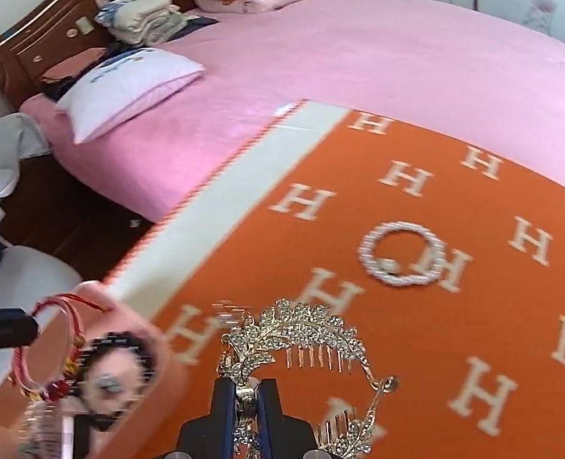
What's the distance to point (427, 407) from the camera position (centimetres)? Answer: 25.2
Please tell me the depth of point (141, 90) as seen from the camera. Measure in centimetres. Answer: 98.4
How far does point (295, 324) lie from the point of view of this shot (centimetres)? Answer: 14.6
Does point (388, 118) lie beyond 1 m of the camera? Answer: No
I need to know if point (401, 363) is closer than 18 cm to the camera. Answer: No
